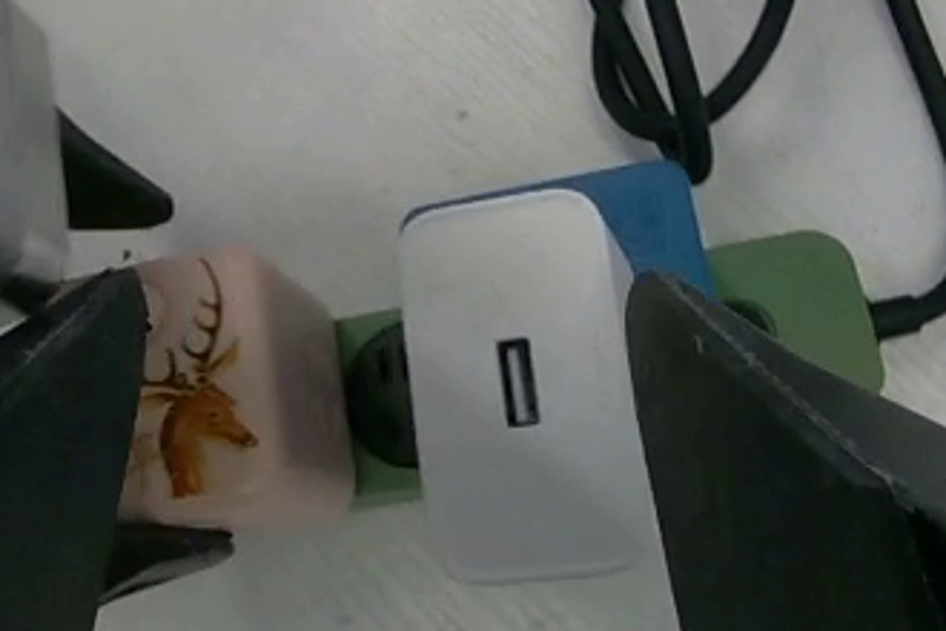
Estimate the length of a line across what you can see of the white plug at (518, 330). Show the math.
Real size ≈ 5.6 cm
Edge pixels: (506, 196), (543, 579)
Apparent size = √((543 − 506)² + (579 − 196)²) = 385 px
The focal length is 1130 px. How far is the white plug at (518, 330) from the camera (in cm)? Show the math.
Depth = focal length × real size / apparent size = 1130 × 5.6 / 385 = 16.4 cm
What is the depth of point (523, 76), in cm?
32.6
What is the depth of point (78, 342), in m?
0.123
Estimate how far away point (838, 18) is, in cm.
30.7
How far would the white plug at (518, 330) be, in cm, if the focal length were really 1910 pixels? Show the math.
Depth = focal length × real size / apparent size = 1910 × 5.6 / 385 = 27.8 cm
